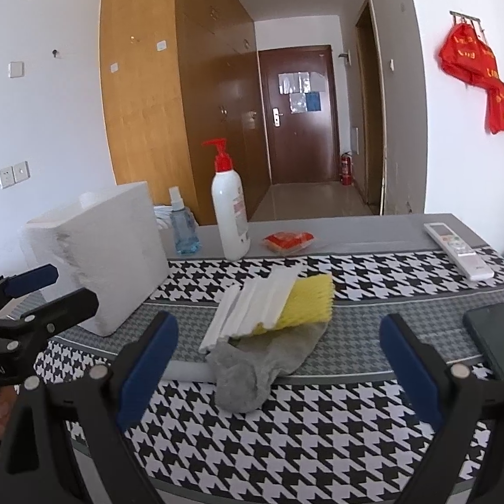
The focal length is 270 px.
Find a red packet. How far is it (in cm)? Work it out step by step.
Position in the image: (289, 241)
Opposite edges: (263, 242), (310, 242)
Span in the image = 310 - 263 = 47 px
Actual span ≈ 8.4 cm
Distance = focal length * actual span / span in the image = 270 * 8.4 / 47 = 48.3 cm
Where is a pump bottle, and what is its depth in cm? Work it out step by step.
Position in the image: (230, 209)
Opposite edges: (218, 138), (237, 259)
Span in the image = sqrt((237 - 218)^2 + (259 - 138)^2) = 122 px
Actual span ≈ 20.0 cm
Distance = focal length * actual span / span in the image = 270 * 20.0 / 122 = 44.3 cm
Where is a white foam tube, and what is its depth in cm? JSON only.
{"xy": [185, 370], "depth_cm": 23.5}
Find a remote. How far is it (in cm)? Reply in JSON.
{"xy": [458, 251], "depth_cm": 35.6}
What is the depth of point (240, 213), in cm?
43.7
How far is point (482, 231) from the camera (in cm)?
126.9
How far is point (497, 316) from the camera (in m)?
0.228
